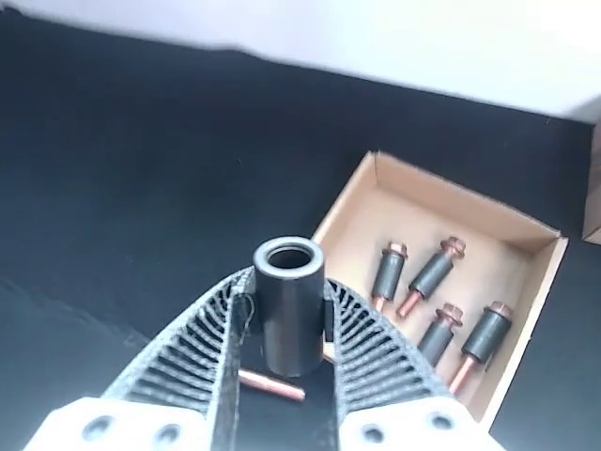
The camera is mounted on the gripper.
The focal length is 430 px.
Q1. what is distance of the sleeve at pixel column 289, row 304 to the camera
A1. 4.6 inches

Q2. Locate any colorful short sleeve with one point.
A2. I can't spot any colorful short sleeve.

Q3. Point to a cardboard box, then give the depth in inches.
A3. column 540, row 246, 12.3 inches

